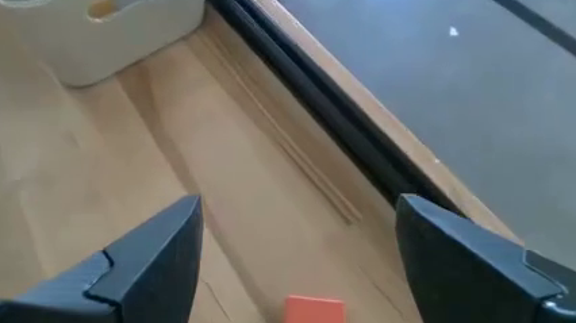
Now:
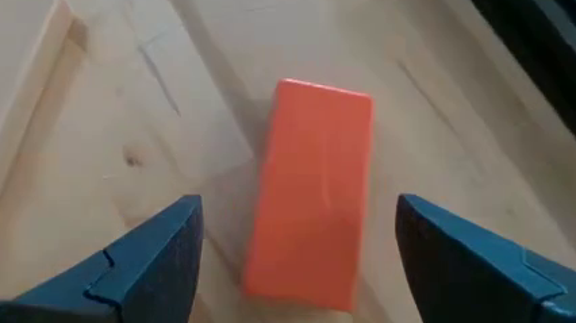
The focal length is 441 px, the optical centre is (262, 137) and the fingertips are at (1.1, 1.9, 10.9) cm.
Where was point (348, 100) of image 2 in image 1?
[329, 306]
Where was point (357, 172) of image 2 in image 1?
out of view
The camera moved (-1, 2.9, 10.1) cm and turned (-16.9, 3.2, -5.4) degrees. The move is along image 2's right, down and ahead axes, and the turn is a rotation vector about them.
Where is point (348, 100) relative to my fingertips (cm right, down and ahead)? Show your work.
Same point in image 1: (329, 306)
Lens distortion: small
With the camera's turn undone = (329, 306) rotated by (16.9, -3.2, 5.4) degrees = (291, 172)
Disparity in y = 172 - 100 = 72 px
Pixels from centre = 172 - 137 = 35 px
Depth = (focal length × move down - pixels from centre × move ahead) / disparity = (441 × 2.9 - 35 × 10.1) / 72 = (1278.9 - 353.5) / 72 = 925.4 / 72 = 12.9 cm
Right of the camera = (x - centre x) × depth / focal length = (348 - 262) × 12.9 / 441 = 2.5 cm
Down from the camera = (y - centre y) × depth / focal length = (100 - 137) × 12.9 / 441 = -1.1 cm
Offset = (right, down, depth) - fingertips = (2.5, -1.1, 12.9) - (1.1, 1.9, 10.9) = (1.4, -3.0, 2.0) cm
Between the fingers? no
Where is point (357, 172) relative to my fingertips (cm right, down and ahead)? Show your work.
Same point in image 1: out of view, so can't triangulate
Depth by eye ≈ 12.1 cm
Right of the camera = (x - centre x) × depth / focal length = (357 - 262) × 12.1 / 441 = 2.6 cm
Down from the camera = (y - centre y) × depth / focal length = (172 - 137) × 12.1 / 441 = 1.0 cm
Offset = (right, down, depth) - fingertips = (2.6, 1.0, 12.1) - (1.1, 1.9, 10.9) = (1.5, -0.9, 1.2) cm
Between the fingers? maybe
